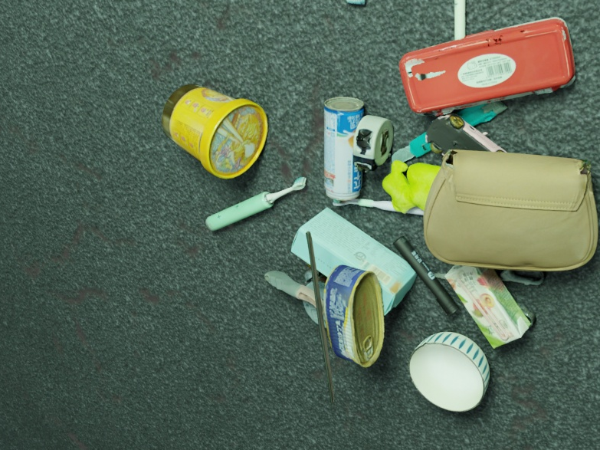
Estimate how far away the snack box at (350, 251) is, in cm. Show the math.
Edge pixels: (301, 225), (404, 296)
Actual span ~ 18.1 cm
Span in the image = sqrt((404 - 301)**2 + (296 - 225)**2) = 125 px
Focal length ~ 700 px
Distance = focal length * actual span / span in the image = 700 * 18.1 / 125 = 101.4 cm
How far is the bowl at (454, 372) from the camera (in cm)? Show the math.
Edge pixels: (409, 371), (490, 371)
Actual span ~ 11.7 cm
Span in the image = 490 - 409 = 81 px
Distance = focal length * actual span / span in the image = 700 * 11.7 / 81 = 101.1 cm
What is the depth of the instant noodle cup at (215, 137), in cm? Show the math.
Edge pixels: (161, 117), (263, 147)
Actual span ~ 15.6 cm
Span in the image = sqrt((263 - 161)**2 + (147 - 117)**2) = 106 px
Distance = focal length * actual span / span in the image = 700 * 15.6 / 106 = 103.0 cm
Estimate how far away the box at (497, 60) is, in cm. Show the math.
Edge pixels: (402, 85), (572, 50)
Actual span ~ 20.3 cm
Span in the image = sqrt((572 - 402)**2 + (85 - 50)**2) = 174 px
Distance = focal length * actual span / span in the image = 700 * 20.3 / 174 = 81.7 cm
